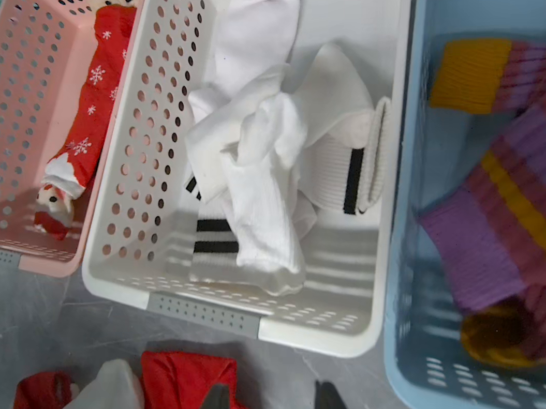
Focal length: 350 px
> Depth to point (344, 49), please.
around 300 mm
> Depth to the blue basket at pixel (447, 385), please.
around 170 mm
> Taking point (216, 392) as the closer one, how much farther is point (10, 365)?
around 280 mm
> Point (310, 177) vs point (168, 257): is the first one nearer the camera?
yes
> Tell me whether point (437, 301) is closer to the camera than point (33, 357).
yes
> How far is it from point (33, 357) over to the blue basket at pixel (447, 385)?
around 392 mm
